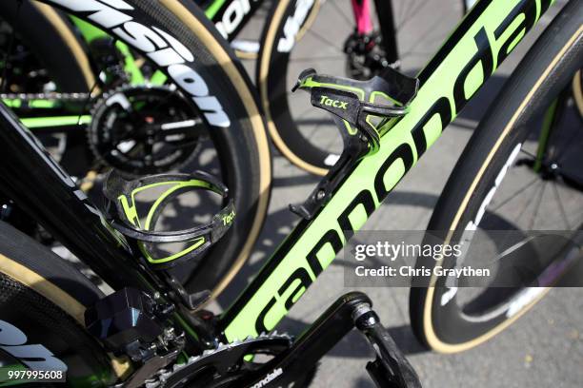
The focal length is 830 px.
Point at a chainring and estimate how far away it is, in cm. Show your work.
Position in the image: (145, 129)
Endpoints: (88, 128), (205, 131)
Apparent size = √((205 - 88)² + (131 - 128)²) = 117 px
Real size ≈ 21.0 cm
Depth = focal length · real size / apparent size = 830 · 21.0 / 117 = 149.0 cm
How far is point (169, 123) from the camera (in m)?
1.476
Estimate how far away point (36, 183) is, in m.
0.865
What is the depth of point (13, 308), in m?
0.901
